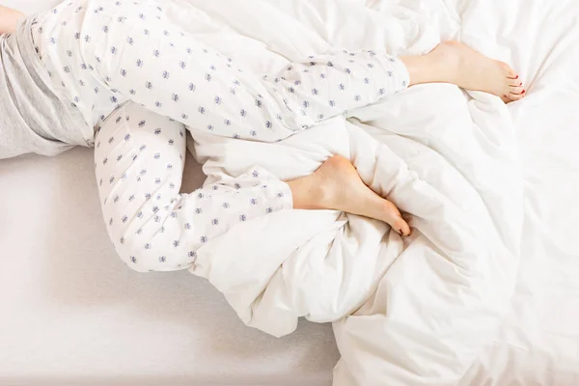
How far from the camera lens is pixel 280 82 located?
99 cm

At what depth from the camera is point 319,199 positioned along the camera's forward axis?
95 cm

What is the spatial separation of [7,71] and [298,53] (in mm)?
552

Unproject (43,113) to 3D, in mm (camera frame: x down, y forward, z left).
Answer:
(-152, 1037, 468)

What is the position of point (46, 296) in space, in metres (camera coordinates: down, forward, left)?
(0.19, 0.98, 0.44)

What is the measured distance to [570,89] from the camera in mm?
1024

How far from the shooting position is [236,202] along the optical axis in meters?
0.94

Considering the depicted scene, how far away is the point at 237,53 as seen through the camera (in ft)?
3.46

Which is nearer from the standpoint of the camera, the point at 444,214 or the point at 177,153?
the point at 444,214

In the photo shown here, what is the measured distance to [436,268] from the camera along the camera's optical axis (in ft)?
2.83

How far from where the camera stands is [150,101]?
37.8 inches

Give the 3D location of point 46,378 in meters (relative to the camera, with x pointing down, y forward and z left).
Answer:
(0.32, 0.94, 0.42)

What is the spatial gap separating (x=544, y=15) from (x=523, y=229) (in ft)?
1.54

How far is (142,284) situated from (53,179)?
11.5 inches

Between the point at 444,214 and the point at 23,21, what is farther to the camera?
the point at 23,21

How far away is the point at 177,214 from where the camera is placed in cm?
95

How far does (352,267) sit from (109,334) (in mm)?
444

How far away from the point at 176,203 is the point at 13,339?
1.22 feet

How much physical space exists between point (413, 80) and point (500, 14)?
0.84 feet

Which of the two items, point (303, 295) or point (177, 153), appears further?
point (177, 153)

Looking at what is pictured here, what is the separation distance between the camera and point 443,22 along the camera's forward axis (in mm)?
1091
